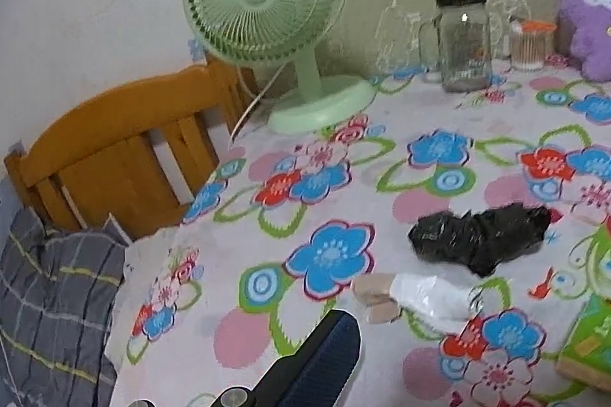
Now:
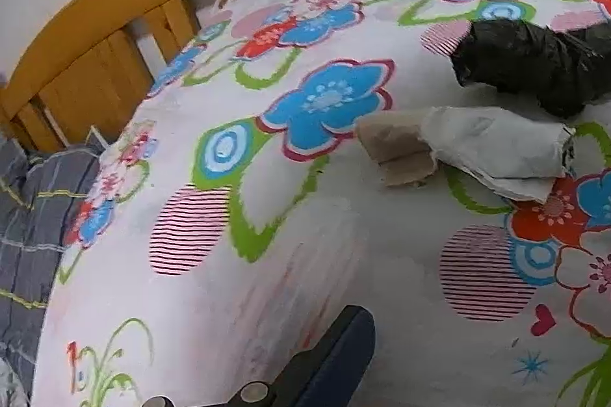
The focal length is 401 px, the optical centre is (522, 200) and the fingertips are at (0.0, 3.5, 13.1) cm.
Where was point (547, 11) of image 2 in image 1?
[484, 177]
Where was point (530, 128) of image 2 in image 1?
[452, 291]
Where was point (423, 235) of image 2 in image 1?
[393, 352]
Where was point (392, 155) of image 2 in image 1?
[374, 302]
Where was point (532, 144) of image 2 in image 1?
[454, 300]
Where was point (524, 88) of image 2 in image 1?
[455, 257]
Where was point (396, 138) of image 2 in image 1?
[376, 294]
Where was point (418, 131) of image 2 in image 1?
[388, 292]
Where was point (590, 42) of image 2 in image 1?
[496, 225]
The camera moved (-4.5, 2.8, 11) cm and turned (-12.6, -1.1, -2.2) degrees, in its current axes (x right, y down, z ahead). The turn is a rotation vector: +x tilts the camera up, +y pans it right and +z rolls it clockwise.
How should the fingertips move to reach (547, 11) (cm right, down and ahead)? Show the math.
Same point in image 1: (484, 177)
Lens distortion: too large to triangulate
Depth by eye ≈ 26.7 cm
Right of the camera ≈ 1.8 cm
Down from the camera ≈ -13.7 cm
Offset = (right, down, depth) - fingertips = (1.8, -13.7, 26.7) - (0.0, 3.5, 13.1) = (1.8, -17.2, 13.6) cm
Would the fingertips close on that exact spot? no
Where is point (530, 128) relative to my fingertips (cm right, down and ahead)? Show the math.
Same point in image 1: (452, 291)
Lens distortion: small
Without the rotation = (452, 291) rotated by (12.6, 1.1, 2.2) degrees = (460, 199)
Parallax in y = 199 - 128 = 71 px
Pixels from centre = 199 - 200 = -1 px
Depth = (focal length × move down - pixels from centre × move ahead) / parallax = (401 × 2.8 - (-1) × 11) / 71 = (1122.8 - (-11)) / 71 = 1133.8 / 71 = 16.0 cm
Right of the camera = (x - centre x) × depth / focal length = (530 - 522) × 16.0 / 401 = 0.3 cm
Down from the camera = (y - centre y) × depth / focal length = (128 - 200) × 16.0 / 401 = -2.9 cm
Offset = (right, down, depth) - fingertips = (0.3, -2.9, 16.0) - (0.0, 3.5, 13.1) = (0.3, -6.4, 2.9) cm
Would the fingertips close on that exact spot? no
